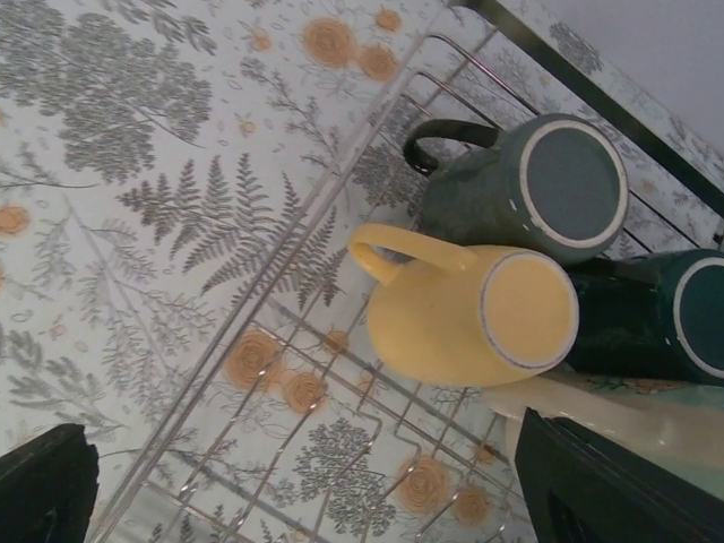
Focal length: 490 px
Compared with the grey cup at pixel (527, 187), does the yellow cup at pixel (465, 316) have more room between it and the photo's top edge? yes
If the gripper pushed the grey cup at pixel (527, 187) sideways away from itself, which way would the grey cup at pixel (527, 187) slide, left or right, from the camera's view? right
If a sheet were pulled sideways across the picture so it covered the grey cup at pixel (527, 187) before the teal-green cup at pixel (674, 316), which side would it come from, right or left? left
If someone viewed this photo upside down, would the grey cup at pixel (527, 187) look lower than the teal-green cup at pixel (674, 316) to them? yes
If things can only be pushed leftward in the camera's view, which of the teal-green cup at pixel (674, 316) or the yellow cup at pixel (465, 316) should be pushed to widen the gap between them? the yellow cup
